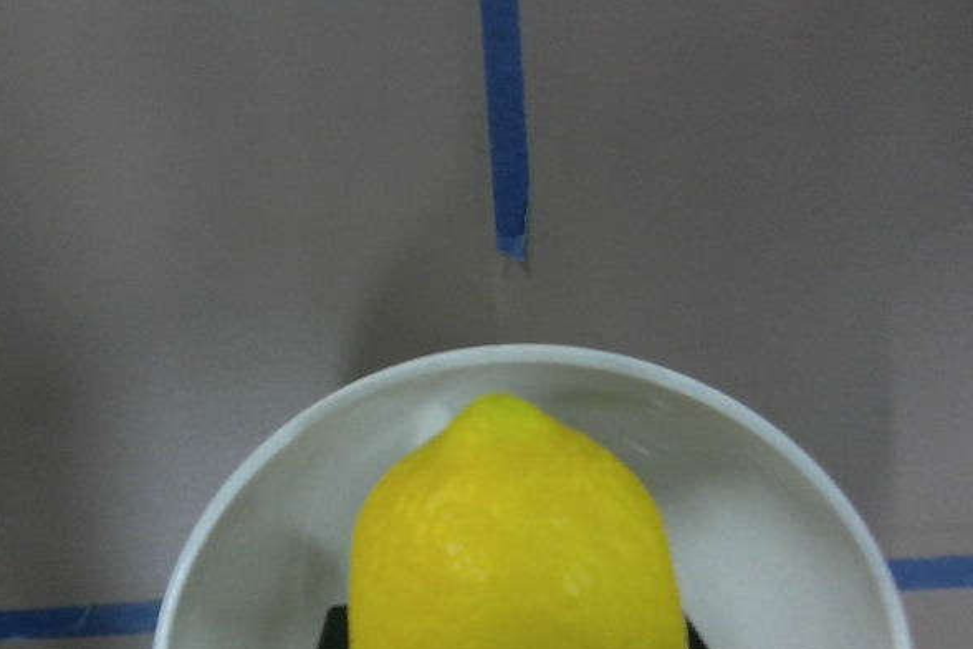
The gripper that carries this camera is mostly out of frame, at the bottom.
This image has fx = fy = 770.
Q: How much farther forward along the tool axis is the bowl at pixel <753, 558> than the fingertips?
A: roughly 0.051 m
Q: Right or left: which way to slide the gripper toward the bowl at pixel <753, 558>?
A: right
